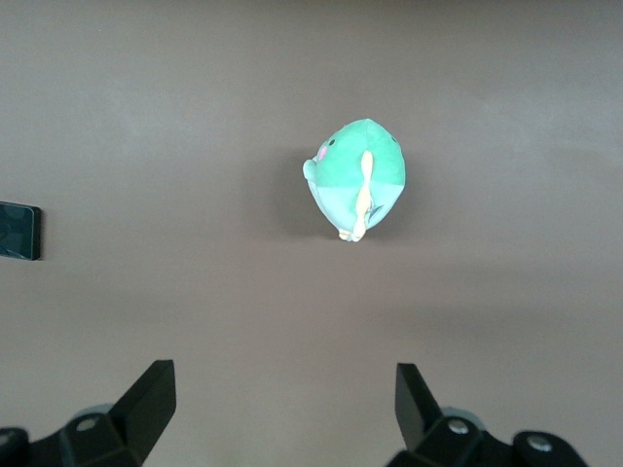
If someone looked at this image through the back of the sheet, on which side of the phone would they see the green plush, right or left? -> left
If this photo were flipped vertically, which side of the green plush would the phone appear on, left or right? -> left
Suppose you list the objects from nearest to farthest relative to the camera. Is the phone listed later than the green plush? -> yes
